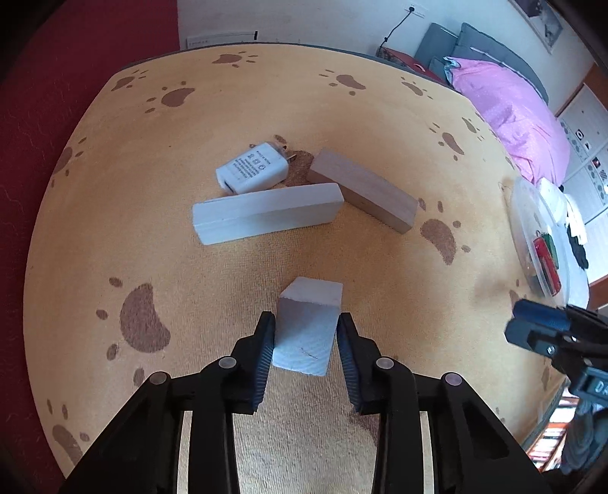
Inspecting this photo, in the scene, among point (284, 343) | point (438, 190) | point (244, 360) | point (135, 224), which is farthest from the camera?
point (438, 190)

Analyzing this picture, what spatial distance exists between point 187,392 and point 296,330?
5.8 centimetres

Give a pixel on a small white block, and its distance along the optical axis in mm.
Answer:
(308, 334), 107 mm

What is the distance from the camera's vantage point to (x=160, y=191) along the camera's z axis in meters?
0.149

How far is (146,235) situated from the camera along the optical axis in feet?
0.449

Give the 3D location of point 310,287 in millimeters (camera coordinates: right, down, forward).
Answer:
(3, 15, 124)

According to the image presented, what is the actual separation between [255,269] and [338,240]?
0.198 feet

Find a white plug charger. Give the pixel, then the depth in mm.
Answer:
[253,171], 145 mm

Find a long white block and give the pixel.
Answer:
[266,217]

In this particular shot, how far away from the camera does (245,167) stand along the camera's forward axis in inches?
5.69

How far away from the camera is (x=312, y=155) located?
0.610ft

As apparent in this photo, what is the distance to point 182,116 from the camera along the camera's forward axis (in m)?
0.178

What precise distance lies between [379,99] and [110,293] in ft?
1.153

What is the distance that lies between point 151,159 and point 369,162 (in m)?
0.195

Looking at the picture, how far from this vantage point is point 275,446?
11.0 cm

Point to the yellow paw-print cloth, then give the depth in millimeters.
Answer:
(190, 296), 131 millimeters

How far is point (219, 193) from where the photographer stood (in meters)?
0.158

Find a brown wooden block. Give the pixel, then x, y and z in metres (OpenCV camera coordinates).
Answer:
(365, 194), at (0.045, -0.047, 0.165)

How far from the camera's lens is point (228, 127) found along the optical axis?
181mm

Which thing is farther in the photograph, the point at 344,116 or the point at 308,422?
the point at 344,116

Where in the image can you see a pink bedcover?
[505,110]

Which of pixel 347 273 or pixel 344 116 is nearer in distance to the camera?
pixel 347 273

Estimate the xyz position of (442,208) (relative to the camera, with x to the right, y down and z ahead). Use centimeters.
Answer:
(13.6, -4.9, 20.0)
